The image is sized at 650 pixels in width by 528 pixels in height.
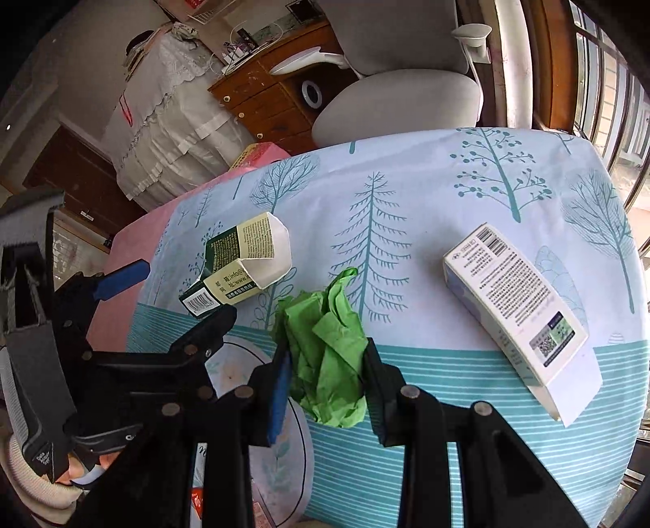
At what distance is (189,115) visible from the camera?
0.93 m

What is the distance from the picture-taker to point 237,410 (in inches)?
2.67

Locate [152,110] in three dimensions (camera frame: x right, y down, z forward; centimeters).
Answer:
(-102.9, -100.4, 94.2)

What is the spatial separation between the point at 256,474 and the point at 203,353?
126mm

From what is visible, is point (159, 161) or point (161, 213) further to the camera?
point (159, 161)

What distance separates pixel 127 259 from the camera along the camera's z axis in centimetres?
93.6

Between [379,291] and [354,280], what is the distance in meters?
0.02

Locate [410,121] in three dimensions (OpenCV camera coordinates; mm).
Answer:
(199, -374, 476)

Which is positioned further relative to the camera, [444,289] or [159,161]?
[159,161]

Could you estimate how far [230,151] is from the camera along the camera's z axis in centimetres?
119.4

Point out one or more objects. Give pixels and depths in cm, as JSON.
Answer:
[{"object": "wad", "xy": [325, 349], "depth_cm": 9.8}]

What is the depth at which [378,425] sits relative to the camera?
0.07 m

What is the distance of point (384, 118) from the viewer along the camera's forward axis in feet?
1.71

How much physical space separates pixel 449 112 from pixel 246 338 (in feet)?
2.02

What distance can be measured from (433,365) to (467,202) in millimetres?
117

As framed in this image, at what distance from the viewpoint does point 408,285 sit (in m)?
0.16

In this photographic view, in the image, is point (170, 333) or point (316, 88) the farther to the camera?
point (316, 88)

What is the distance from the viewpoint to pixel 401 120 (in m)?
0.49
